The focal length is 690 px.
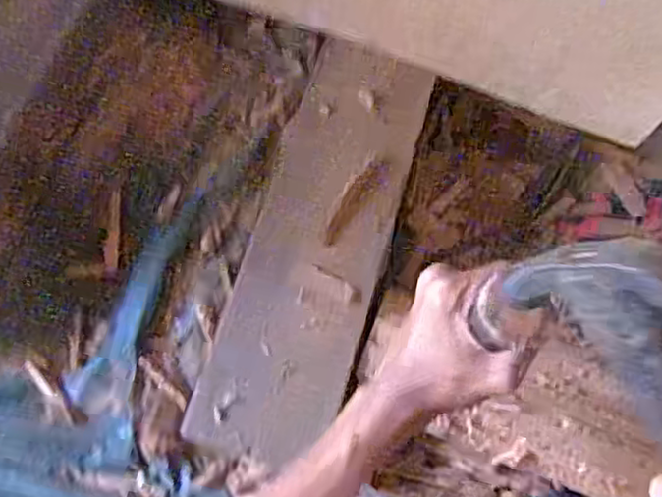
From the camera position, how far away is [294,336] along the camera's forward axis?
56.8 centimetres

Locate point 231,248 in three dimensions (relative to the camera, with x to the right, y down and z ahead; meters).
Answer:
(-0.094, 0.000, 0.650)

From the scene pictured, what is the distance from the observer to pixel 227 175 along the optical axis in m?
0.670

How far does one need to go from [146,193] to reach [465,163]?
31.6 centimetres

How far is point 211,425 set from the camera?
1.765ft

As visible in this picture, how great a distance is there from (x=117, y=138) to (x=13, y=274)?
0.157m

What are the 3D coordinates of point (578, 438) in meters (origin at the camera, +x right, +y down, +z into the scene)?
(0.203, 0.156, 0.563)

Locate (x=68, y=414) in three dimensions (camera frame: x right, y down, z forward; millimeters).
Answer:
(-222, 141, 580)

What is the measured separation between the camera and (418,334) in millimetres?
424

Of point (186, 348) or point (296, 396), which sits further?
point (186, 348)

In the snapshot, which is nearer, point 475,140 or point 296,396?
point 296,396

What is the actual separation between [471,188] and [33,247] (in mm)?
422

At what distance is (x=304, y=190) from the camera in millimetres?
606

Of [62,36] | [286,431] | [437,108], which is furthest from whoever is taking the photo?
[437,108]

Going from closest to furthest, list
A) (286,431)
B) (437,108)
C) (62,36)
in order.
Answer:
(286,431), (62,36), (437,108)

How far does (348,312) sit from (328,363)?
46 millimetres

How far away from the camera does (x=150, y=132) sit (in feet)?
2.181

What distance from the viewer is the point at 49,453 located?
0.579 m

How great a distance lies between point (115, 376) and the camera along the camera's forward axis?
0.600 meters

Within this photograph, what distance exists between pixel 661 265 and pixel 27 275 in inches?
24.22

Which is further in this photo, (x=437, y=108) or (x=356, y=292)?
(x=437, y=108)

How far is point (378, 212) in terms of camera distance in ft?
2.021

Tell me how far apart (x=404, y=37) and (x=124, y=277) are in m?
0.348
